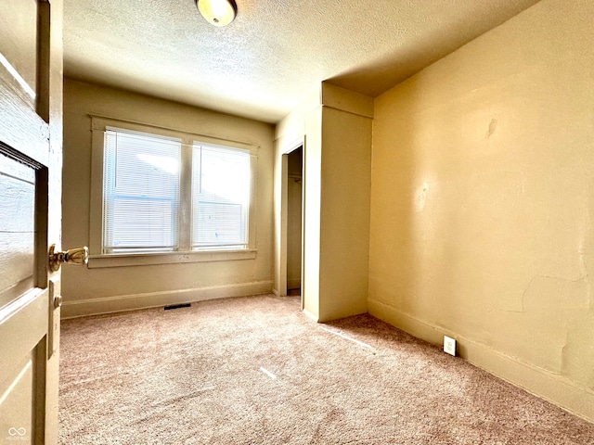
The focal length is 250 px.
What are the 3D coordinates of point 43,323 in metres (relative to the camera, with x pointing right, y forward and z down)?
(-0.65, 0.64, 0.26)

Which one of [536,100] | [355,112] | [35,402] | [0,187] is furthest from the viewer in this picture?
[355,112]

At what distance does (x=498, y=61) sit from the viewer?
71.1 inches

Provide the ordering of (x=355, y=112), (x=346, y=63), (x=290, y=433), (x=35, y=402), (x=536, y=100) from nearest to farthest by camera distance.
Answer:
(x=35, y=402) < (x=290, y=433) < (x=536, y=100) < (x=346, y=63) < (x=355, y=112)

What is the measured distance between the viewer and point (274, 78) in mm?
2572

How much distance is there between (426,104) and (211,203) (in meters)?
2.72

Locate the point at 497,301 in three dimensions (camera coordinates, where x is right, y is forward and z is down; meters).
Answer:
(1.44, 1.80, 0.57)

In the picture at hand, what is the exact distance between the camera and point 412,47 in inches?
81.4

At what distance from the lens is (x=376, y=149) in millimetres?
2859

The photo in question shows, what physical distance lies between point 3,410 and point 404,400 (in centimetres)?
175

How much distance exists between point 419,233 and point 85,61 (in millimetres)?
3560

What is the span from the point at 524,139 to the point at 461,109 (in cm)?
55

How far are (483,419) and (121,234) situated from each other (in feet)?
11.6

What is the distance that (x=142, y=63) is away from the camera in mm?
2381

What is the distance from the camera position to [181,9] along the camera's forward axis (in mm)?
1755

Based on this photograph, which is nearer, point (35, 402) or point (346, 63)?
point (35, 402)

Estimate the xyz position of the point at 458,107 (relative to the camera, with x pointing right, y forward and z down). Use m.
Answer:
(1.33, 2.05, -0.95)

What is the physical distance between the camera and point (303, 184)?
295 centimetres

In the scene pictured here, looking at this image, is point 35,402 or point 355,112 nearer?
point 35,402

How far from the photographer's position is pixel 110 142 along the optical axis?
283 cm

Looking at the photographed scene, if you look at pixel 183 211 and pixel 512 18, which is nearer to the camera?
pixel 512 18

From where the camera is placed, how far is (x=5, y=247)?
0.46 m

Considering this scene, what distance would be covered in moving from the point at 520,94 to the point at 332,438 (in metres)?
2.41
